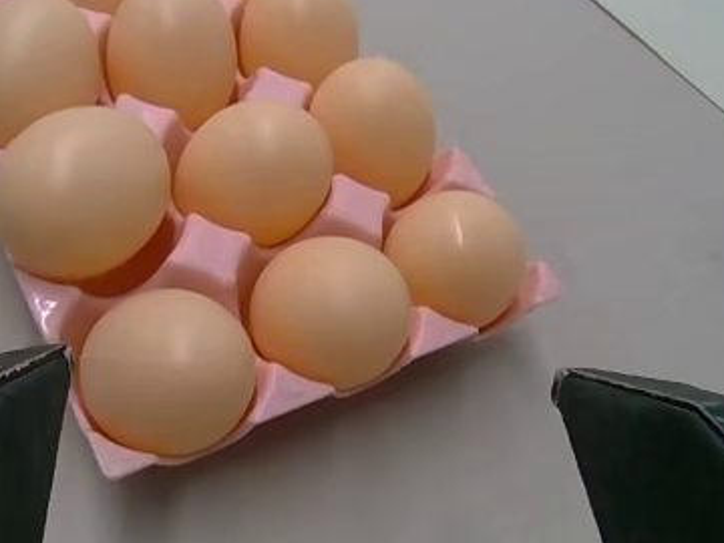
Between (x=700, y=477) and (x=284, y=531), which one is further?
(x=284, y=531)

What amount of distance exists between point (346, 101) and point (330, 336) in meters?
0.081

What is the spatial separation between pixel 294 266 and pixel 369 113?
0.060 metres

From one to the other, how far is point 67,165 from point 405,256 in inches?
3.50

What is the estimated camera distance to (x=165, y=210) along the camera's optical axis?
0.199 m

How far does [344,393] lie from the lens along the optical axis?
0.643 feet

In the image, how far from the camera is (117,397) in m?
0.168

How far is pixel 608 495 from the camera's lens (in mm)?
95

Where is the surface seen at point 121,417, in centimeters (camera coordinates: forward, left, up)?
(16.8, 5.2, -3.2)

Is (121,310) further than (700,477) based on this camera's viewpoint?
Yes

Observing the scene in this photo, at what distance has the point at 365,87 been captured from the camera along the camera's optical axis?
0.238 m

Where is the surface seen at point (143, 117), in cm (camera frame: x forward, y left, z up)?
(22.0, 6.1, 4.3)

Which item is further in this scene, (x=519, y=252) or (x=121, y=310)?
(x=519, y=252)

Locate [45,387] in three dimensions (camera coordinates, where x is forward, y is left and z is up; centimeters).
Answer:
(8.7, 3.6, -1.3)

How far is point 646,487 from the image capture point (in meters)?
0.086

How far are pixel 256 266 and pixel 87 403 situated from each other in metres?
0.057

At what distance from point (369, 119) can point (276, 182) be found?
0.040 metres

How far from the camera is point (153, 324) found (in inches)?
6.84

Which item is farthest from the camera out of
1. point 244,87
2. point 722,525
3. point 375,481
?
point 244,87

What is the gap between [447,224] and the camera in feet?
0.710

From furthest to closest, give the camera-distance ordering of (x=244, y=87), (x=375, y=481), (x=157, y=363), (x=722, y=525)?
(x=244, y=87) → (x=375, y=481) → (x=157, y=363) → (x=722, y=525)

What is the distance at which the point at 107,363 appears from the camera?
0.561ft

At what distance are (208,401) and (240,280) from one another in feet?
0.137
